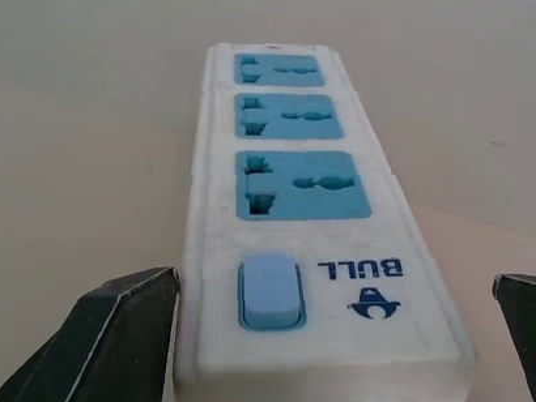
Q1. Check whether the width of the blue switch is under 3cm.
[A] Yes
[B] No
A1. A

